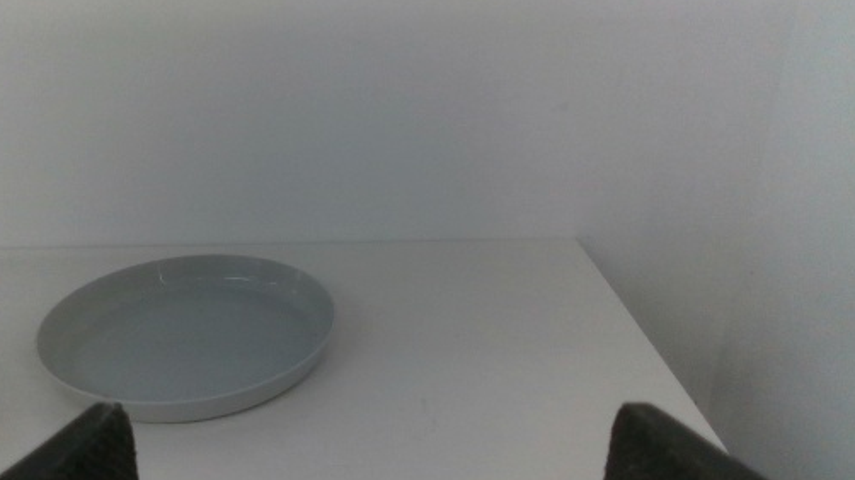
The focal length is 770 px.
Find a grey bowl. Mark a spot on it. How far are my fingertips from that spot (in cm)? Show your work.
Where the fingertips would meet: at (366, 468), depth ≈ 11.9 cm
Grey bowl: at (191, 334), depth ≈ 51.2 cm
Ahead = object depth − fingertip depth = 51.2 − 11.9 = 39.3 cm
Right of the fingertips ≈ -9.2 cm
Down from the fingertips ≈ 1.7 cm
Distance = √(ahead² + right² + down²) = √(39.3² + (-9.2)² + 1.7²) = 40.4 cm
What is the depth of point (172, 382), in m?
0.46
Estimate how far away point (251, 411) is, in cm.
43.7
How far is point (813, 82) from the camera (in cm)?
55.0
